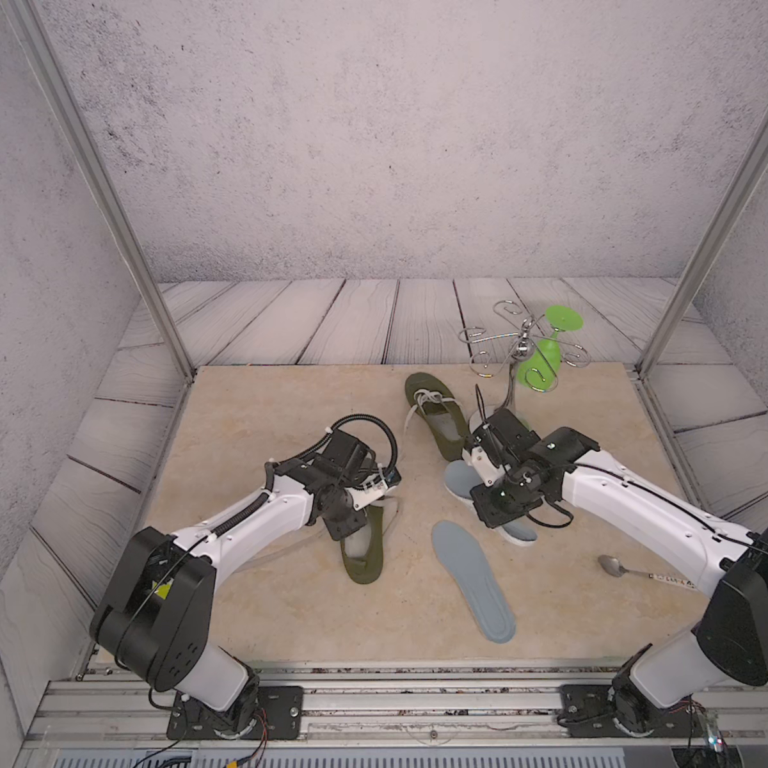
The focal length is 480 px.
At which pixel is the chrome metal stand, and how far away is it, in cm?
(516, 338), 88.2 cm
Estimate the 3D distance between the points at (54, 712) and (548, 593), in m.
0.839
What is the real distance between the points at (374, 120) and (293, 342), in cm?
54.6
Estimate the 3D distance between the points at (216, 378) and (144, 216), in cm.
41.6
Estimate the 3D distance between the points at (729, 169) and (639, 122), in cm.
21.2
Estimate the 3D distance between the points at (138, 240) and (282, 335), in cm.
36.3
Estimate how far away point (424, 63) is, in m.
0.779
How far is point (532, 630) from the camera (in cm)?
82.8
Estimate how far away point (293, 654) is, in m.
0.810
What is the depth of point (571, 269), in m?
1.066
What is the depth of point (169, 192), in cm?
92.7
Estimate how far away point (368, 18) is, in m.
0.732
